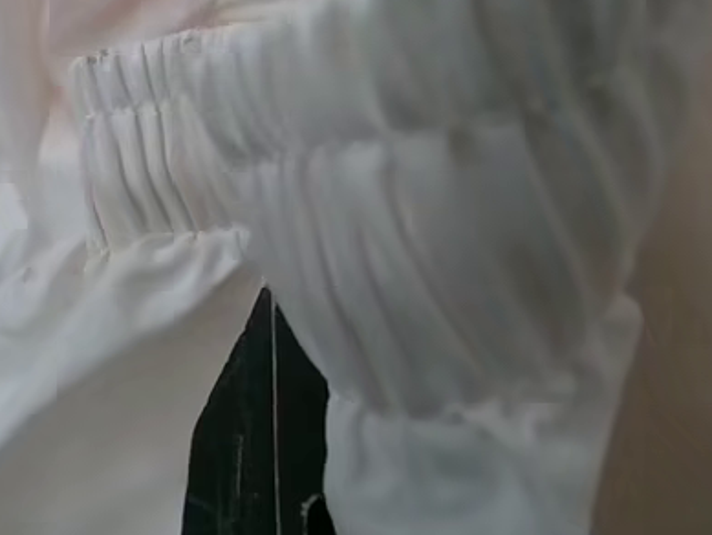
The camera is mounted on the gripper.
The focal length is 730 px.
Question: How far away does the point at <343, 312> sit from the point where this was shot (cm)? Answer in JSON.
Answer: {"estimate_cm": 8.1}

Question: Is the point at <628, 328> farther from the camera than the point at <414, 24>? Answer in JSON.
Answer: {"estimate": true}

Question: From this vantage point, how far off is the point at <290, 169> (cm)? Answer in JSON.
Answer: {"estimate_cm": 8.1}

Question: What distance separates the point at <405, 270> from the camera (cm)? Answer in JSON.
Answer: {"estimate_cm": 8.0}

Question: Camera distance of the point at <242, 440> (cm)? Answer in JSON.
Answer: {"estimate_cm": 6.9}

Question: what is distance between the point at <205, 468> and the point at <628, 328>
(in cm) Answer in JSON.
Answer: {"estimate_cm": 6.1}

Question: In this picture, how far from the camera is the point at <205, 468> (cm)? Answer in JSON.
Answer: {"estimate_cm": 6.8}

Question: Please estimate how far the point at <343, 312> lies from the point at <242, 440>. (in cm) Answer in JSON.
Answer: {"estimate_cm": 1.9}

